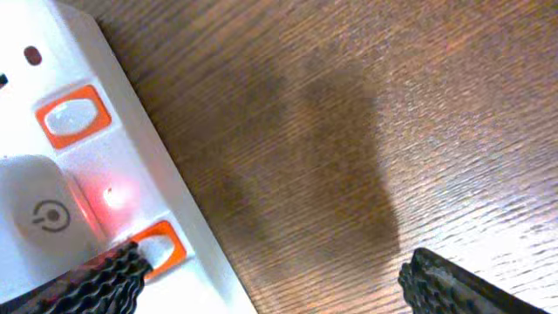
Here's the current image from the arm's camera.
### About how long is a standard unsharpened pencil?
About 19 centimetres.

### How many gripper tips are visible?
Two gripper tips.

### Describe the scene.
A white device or panel sits at the left on a brown wood-grain surface, which has soft shadows and a pale shine towards the lower right. Dark textured gripper tips poke in at the bottom edge, the left one close to the panel.

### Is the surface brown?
Yes, it is a brown wood-grain surface.

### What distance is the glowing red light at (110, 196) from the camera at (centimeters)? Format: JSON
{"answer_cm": 9.8}

